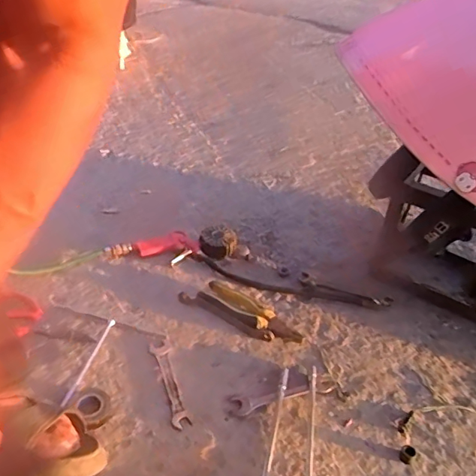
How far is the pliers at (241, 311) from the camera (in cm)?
84.8
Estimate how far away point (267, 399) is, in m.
0.721
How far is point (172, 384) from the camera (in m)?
0.715
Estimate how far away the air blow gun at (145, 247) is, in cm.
95.9
